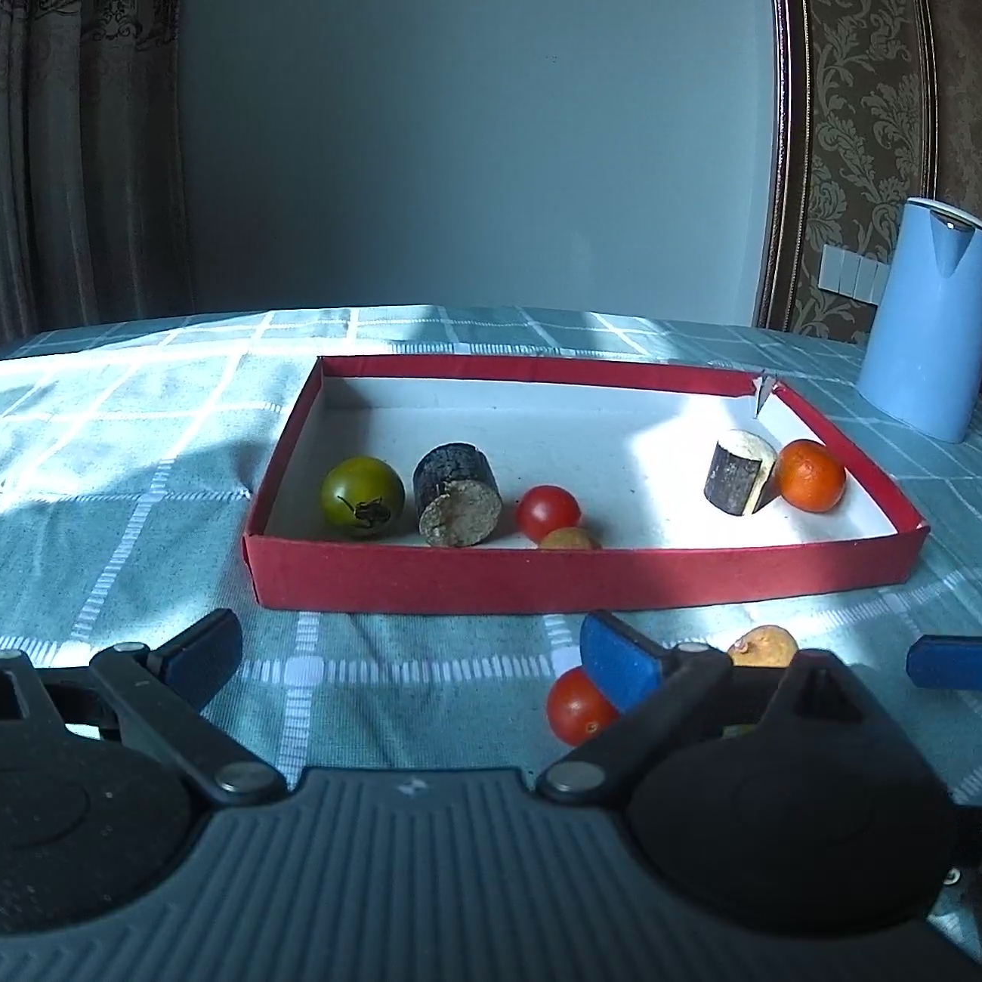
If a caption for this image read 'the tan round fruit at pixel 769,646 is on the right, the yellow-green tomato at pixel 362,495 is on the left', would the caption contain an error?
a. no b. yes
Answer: a. no
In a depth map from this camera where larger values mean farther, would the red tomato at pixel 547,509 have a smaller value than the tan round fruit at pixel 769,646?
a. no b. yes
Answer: a. no
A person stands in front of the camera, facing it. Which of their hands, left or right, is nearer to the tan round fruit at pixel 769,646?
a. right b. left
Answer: b. left
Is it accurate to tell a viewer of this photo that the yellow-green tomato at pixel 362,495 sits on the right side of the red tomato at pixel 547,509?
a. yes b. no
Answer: b. no
